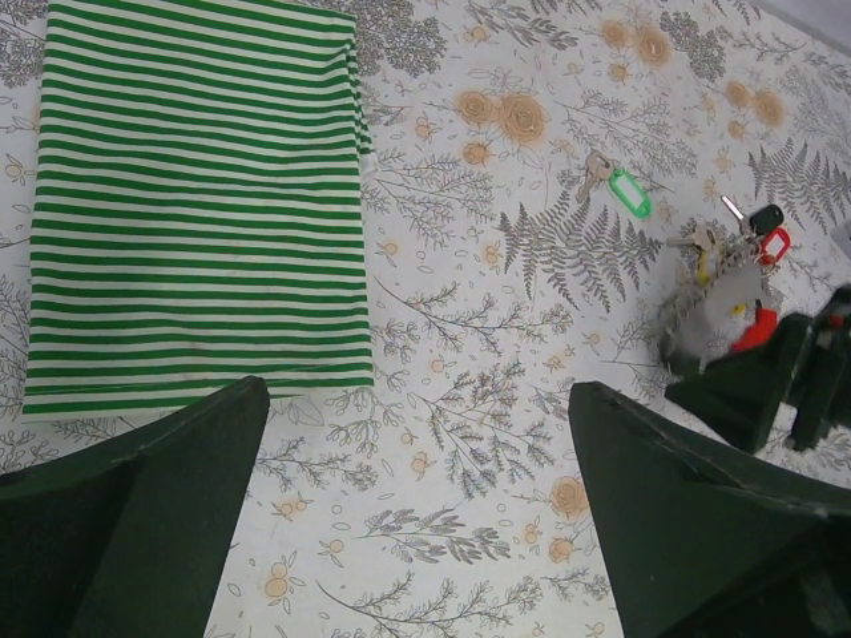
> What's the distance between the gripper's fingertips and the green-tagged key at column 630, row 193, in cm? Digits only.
36.9
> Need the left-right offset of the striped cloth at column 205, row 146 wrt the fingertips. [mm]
138 left
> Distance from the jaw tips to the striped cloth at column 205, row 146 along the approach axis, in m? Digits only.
0.217
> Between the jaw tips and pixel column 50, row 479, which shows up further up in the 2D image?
the jaw tips
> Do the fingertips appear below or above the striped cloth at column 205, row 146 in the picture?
below
